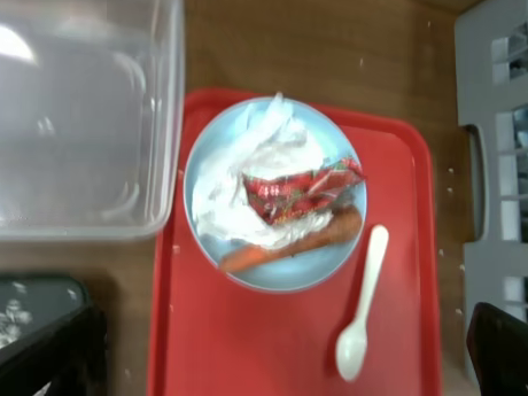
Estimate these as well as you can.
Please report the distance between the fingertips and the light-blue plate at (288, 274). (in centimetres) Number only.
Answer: 26
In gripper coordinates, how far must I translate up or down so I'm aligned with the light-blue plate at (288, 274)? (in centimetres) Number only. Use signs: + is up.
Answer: -15
